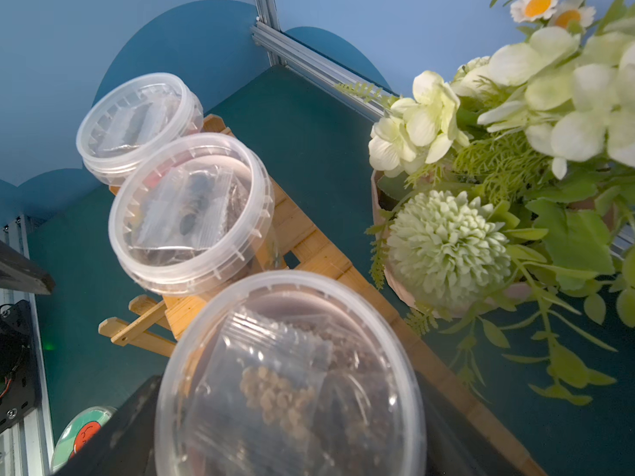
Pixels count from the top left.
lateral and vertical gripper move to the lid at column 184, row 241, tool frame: left: 37 mm, up: 32 mm
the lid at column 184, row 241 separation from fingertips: 61 mm
